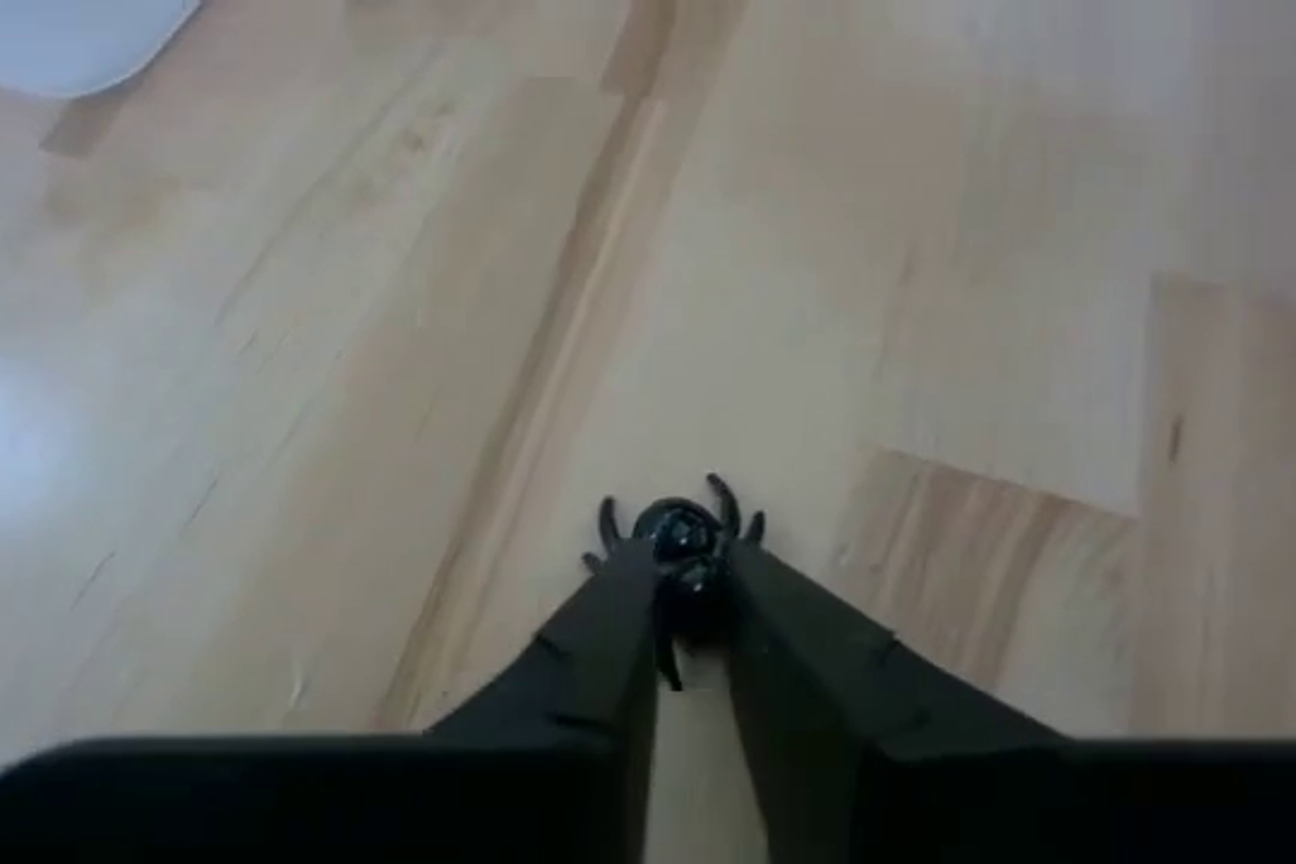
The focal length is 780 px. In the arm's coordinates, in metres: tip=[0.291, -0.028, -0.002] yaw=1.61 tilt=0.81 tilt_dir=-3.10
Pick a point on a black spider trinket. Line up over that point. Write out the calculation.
Black spider trinket: pixel (682, 534)
Going straight down, the gripper lands at: (689, 589)
Error right in the picture ≈ -0.001 m
Error up in the picture ≈ 0.008 m
Picture right, in the arm's axes = (cos(yaw), sin(yaw)) = (cos(1.61), sin(1.61)) = (-0.039, 0.999)
Picture up, in the arm's axes = (-sin(yaw), cos(yaw)) = (-0.999, -0.039)
Move = error right × picture right + error up × picture up = -0.001 × (-0.039, 0.999) + 0.008 × (-0.999, -0.039) = (-0.008, -0.001) m
Goal = tip + move = (0.291, -0.028) + (-0.008, -0.001) = (0.283, -0.029) m
Length of the move = √((-0.008)² + (-0.001)²) = 0.008 m
Lined up already (within 0.02 m)? 0.008 < 0.02, so yes
